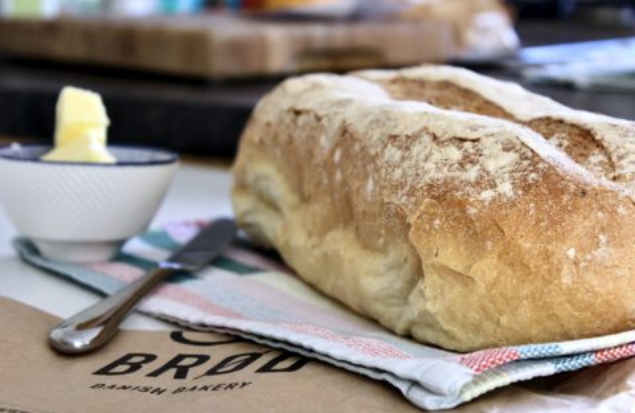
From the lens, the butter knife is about 38 inches away.
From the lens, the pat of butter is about 41 inches away.
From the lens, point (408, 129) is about 37 inches away.
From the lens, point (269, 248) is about 44 inches away.
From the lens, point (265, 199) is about 44 inches away.
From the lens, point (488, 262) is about 34 inches away.
